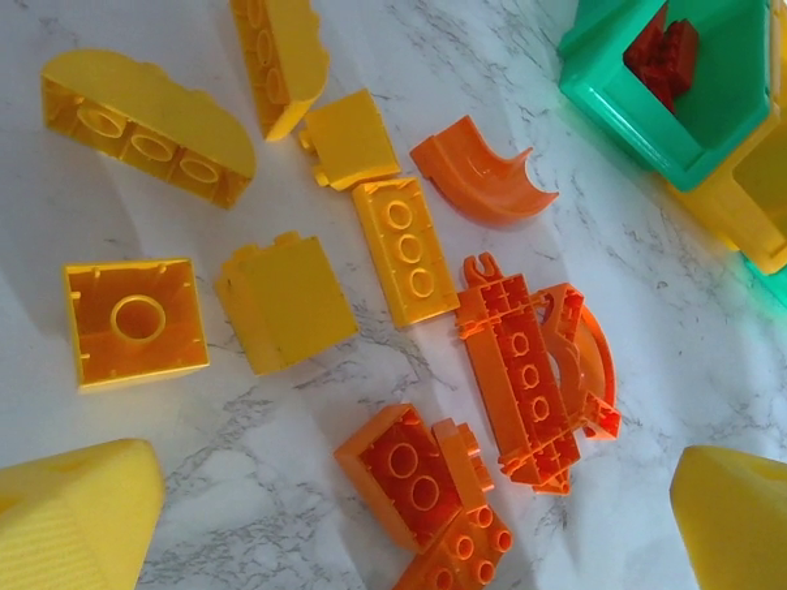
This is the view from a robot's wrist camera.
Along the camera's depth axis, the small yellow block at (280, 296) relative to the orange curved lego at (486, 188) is closer.
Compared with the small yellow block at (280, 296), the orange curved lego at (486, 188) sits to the right in the photo.
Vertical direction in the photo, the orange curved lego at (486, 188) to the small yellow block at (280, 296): down.
